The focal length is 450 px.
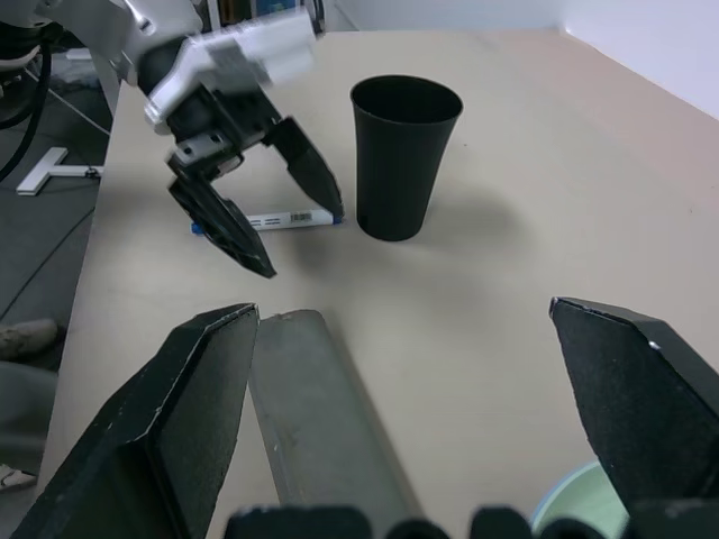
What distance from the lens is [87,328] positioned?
28.8 centimetres

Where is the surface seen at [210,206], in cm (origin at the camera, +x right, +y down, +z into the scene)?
(-7.5, -3.5, 23.8)

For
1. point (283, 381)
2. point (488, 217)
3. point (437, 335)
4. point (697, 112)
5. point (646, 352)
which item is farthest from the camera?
point (697, 112)

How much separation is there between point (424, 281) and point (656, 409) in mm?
271

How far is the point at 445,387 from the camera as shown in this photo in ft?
0.914

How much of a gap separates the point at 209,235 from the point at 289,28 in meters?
0.115

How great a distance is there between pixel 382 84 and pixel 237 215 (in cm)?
16.3

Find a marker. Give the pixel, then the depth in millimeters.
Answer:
(276,221), 370 millimeters

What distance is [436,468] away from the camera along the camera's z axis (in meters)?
0.243

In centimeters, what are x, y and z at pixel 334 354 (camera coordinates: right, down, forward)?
(-1.0, 5.2, 27.2)

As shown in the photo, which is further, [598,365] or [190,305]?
[190,305]

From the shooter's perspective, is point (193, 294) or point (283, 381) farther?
point (193, 294)

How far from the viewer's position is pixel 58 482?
0.181 feet

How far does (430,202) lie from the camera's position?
15.85 inches

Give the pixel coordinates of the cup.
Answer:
(404, 156)

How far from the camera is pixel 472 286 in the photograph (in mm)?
338

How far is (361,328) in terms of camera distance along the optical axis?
0.305 m

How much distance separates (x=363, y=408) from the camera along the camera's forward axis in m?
0.251

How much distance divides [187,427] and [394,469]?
19.8cm
